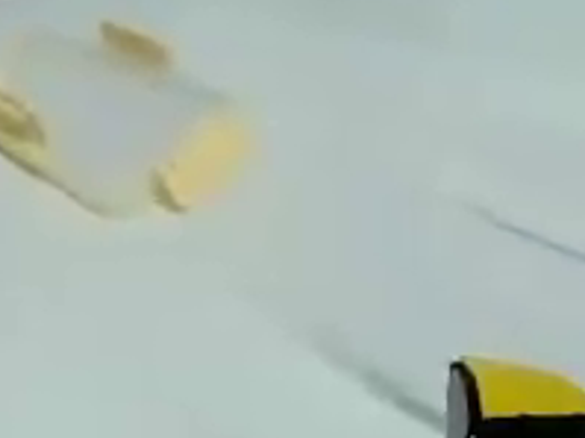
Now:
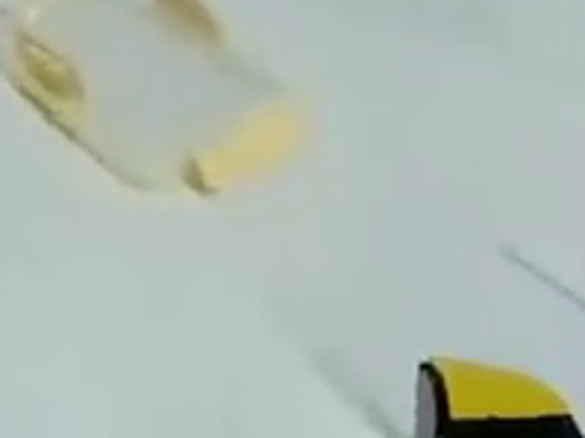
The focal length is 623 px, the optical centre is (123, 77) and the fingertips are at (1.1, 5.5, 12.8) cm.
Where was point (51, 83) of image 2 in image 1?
[14, 130]
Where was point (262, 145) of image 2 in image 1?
[213, 155]
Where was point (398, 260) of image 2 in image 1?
[369, 238]
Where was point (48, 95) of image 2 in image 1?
[12, 141]
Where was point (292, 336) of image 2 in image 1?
[274, 323]
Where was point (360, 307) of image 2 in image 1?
[339, 286]
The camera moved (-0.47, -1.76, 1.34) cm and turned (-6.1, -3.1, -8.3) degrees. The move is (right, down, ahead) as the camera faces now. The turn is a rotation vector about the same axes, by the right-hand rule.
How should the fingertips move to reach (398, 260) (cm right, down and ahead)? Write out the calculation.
Match in image 1: (369, 238)
Lens distortion: large, but it mostly cancels out here
Without the rotation = (369, 238) rotated by (6.1, 3.1, 8.3) degrees = (381, 208)
Parallax in y = 208 - 260 = -52 px
Pixels from centre = 208 - 77 = 131 px
Depth = (focal length × move down - pixels from centre × move ahead) / parallax = (623 × (-1.76) - 131 × 1.34) / (-52) = (-1096.48 - 175.54) / (-52) = -1272.02 / (-52) = 24.5 cm
Right of the camera ≈ 12.1 cm
Down from the camera ≈ 8.0 cm
Offset = (right, down, depth) - fingertips = (12.1, 8.0, 24.5) - (1.1, 5.5, 12.8) = (11.0, 2.5, 11.7) cm
If I closed now, would that point be between the fingertips? no
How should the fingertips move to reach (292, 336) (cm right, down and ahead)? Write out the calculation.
Match in image 1: (274, 323)
Lens distortion: large, but it mostly cancels out here
Without the rotation = (274, 323) rotated by (6.1, 3.1, 8.3) degrees = (272, 273)
Parallax in y = 273 - 336 = -63 px
Pixels from centre = 273 - 77 = 196 px
Depth = (focal length × move down - pixels from centre × move ahead) / parallax = (623 × (-1.76) - 196 × 1.34) / (-63) = (-1096.48 - 262.64) / (-63) = -1359.12 / (-63) = 21.6 cm
Right of the camera ≈ 6.4 cm
Down from the camera ≈ 9.8 cm
Offset = (right, down, depth) - fingertips = (6.4, 9.8, 21.6) - (1.1, 5.5, 12.8) = (5.3, 4.3, 8.8) cm
If I closed now, would that point be between the fingertips? no
